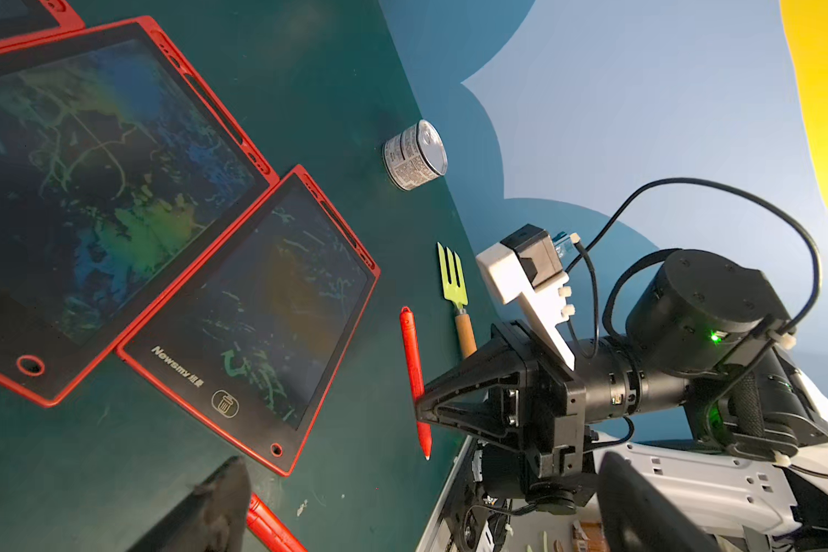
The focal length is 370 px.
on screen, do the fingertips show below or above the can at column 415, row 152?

below

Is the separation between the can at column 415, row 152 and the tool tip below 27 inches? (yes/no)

yes

